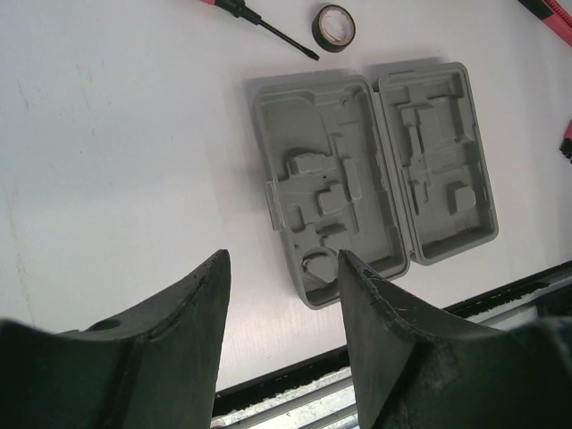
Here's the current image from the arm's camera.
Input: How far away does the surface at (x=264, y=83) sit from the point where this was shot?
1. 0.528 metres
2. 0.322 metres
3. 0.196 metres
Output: 2
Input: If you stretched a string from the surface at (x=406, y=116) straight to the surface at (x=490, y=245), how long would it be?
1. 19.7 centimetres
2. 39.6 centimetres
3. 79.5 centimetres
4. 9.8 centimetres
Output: 1
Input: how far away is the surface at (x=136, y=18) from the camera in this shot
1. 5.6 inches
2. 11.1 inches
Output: 2
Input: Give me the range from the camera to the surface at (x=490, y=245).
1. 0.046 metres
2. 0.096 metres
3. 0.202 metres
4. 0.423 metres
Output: 4
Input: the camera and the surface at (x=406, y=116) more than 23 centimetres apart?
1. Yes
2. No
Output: 1
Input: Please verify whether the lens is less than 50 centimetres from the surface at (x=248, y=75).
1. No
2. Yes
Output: 2
